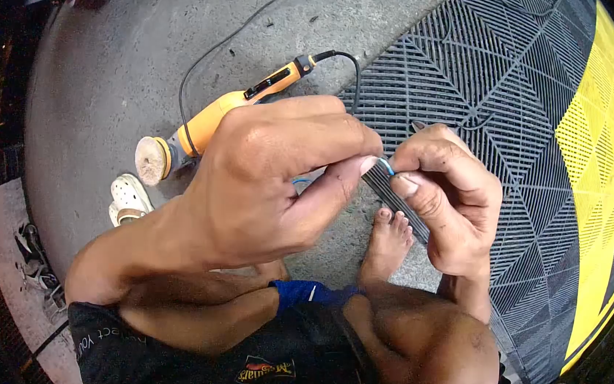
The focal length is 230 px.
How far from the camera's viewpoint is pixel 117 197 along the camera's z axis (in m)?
0.52

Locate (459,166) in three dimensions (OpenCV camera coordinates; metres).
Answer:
(0.080, -0.014, 0.098)

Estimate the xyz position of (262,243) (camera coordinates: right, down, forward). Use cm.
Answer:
(-1.9, 2.2, 9.3)

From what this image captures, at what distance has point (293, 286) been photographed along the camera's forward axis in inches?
16.34

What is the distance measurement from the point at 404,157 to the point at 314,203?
5.4cm

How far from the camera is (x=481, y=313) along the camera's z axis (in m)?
0.18

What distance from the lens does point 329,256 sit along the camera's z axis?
0.49 metres

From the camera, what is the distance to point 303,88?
0.41 metres

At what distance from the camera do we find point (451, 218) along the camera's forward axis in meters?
0.11

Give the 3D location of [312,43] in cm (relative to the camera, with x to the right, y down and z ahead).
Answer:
(0.8, -29.5, 37.7)

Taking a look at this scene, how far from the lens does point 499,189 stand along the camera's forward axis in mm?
101

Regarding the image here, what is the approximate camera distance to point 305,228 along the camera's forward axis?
10.3 cm

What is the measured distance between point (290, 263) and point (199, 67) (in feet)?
1.70

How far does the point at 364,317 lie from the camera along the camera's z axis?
0.894 feet
